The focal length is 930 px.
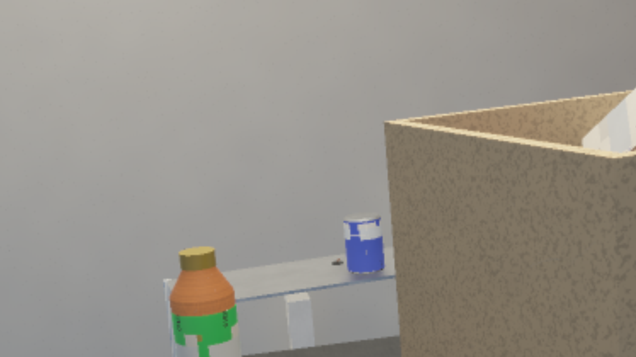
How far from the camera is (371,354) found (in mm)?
824

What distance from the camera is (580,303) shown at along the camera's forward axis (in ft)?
1.415

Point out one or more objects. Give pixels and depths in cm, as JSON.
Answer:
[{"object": "bottle", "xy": [204, 327], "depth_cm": 74.6}]

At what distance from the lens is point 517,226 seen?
479mm

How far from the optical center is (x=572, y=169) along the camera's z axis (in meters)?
0.425
